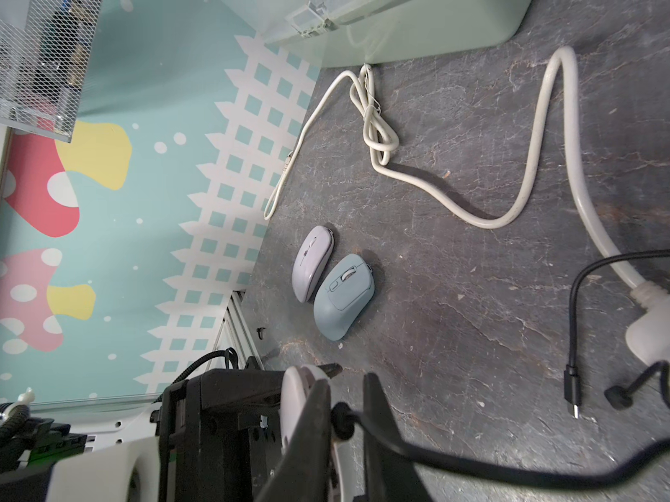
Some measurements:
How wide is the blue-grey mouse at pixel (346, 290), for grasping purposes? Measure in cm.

5.5 cm.

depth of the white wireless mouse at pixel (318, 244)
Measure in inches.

15.8 in.

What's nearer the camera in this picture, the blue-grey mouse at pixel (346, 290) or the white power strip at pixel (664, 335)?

The white power strip.

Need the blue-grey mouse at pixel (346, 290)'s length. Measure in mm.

97 mm.

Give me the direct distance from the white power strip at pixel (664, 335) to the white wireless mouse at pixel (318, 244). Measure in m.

0.329 m.

